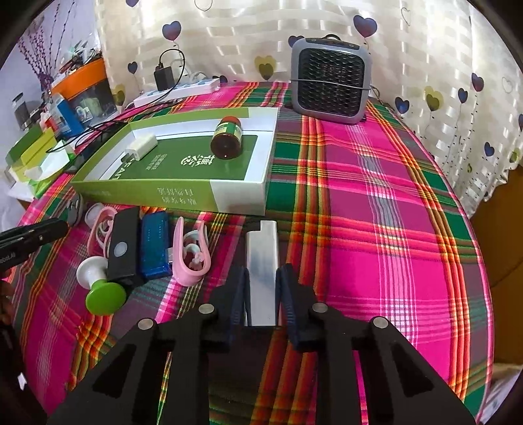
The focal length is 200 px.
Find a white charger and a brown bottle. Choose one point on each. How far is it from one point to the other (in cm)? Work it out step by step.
White charger: at (142, 145), depth: about 21.9 cm
Brown bottle: at (227, 139), depth: about 18.6 cm
Offset in the image plane: about 12.4 cm
Depth offset = 21.9 - 18.6 = 3.3 cm
Straight-line distance = sqrt(offset in the image plane^2 + depth offset^2) = sqrt(12.4^2 + 3.3^2) = 12.8 cm
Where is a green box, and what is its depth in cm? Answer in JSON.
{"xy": [170, 195], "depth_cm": 15.2}
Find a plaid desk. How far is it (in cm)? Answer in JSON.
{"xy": [376, 229], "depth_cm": 14.4}
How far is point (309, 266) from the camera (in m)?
0.129
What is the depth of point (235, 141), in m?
0.187
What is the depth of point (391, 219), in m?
0.150
